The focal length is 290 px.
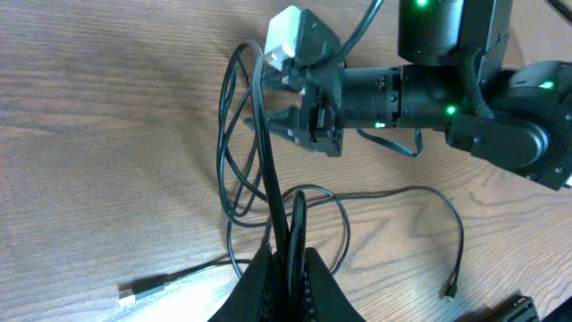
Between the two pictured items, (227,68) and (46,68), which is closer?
(46,68)

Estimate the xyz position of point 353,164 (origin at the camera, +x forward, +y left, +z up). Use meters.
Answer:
(0.444, -0.100, -0.004)

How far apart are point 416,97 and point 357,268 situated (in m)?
0.27

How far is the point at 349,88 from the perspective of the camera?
0.25m

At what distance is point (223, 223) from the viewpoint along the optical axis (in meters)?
0.34

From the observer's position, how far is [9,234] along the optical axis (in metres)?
0.26

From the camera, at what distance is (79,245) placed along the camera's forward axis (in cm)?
28.0

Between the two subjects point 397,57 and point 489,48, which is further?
point 397,57

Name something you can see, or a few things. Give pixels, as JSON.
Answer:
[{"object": "thin black looped cables", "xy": [222, 161]}]

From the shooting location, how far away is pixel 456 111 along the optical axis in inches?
8.66

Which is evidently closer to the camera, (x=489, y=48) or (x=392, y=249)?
(x=489, y=48)

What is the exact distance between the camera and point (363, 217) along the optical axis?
0.43 metres

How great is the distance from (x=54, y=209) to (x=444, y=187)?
1.842ft

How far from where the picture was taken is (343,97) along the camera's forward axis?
25.5 centimetres

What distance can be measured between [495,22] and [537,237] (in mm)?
628

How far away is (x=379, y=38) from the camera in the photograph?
1.766ft

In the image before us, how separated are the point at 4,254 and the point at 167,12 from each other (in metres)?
0.32

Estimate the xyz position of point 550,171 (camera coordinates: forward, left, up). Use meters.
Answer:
(0.181, -0.166, -0.006)
